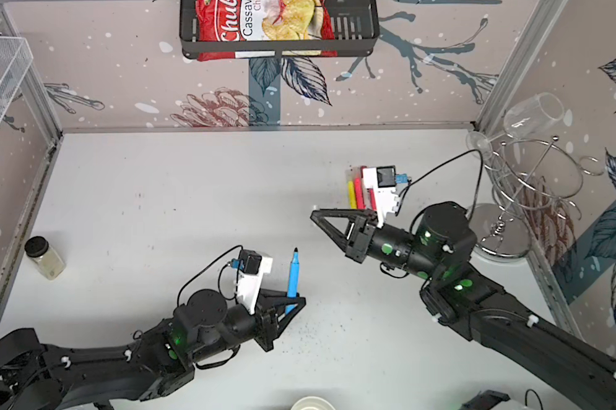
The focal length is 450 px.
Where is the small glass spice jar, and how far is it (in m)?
(40, 251), 0.881 m
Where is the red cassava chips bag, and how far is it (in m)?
(241, 13), 0.899 m
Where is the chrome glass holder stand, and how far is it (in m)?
(537, 180), 1.032 m
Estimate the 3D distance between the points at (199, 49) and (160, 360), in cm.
59.6
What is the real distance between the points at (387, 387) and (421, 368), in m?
0.077
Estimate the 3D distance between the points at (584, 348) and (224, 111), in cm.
93.0
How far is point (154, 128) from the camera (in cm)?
127.6
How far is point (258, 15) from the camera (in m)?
0.898
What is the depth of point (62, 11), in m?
1.009
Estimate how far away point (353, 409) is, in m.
0.790
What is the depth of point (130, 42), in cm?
108.5
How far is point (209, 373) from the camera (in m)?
0.836
